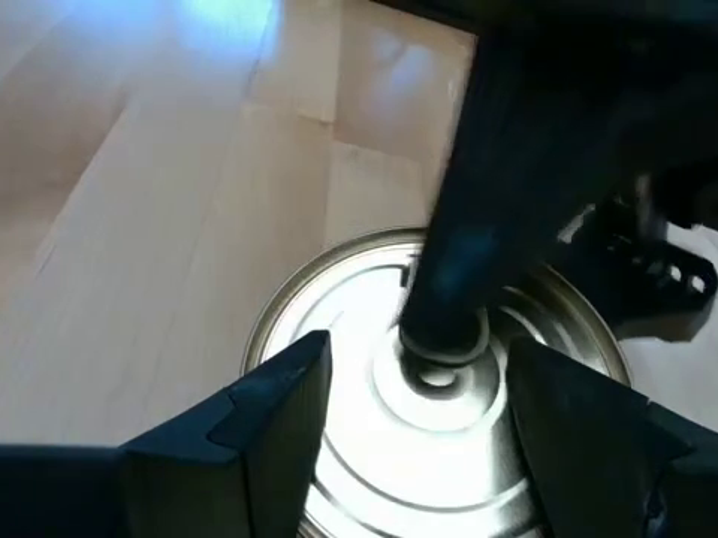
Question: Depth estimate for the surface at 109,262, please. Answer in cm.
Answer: 12.4 centimeters

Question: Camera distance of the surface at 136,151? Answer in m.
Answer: 0.149 meters

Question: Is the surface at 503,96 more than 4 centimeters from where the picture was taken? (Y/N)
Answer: Y

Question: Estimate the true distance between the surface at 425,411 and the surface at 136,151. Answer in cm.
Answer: 11.4 centimeters

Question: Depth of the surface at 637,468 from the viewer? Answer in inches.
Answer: 2.4 inches

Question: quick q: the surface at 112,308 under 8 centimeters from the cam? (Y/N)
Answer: N

